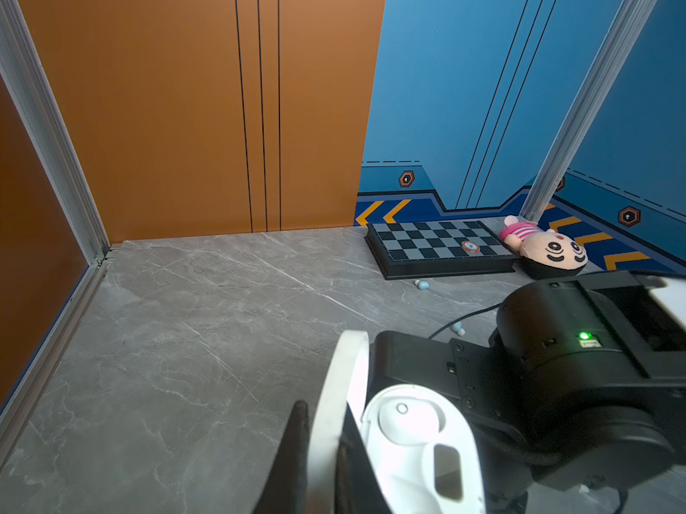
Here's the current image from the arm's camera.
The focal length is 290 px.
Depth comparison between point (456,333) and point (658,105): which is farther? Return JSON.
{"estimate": "point (658,105)"}

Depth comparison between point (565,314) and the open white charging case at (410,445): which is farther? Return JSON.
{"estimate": "point (565,314)"}

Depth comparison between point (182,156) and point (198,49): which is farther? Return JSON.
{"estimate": "point (182,156)"}

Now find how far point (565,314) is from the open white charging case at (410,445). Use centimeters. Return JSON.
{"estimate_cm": 11.4}

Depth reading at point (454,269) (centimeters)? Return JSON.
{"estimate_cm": 65.0}

